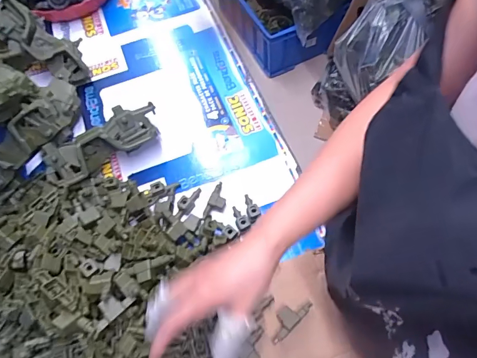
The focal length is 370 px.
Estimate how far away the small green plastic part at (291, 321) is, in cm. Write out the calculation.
Edges: (310, 301), (272, 342)
Physical span: about 7.2 cm
Span in the image = sqrt((310 - 272)^2 + (342 - 301)^2) = 56 px
Depth = focal length * physical span / span in the image = 370 * 7.2 / 56 = 47.6 cm
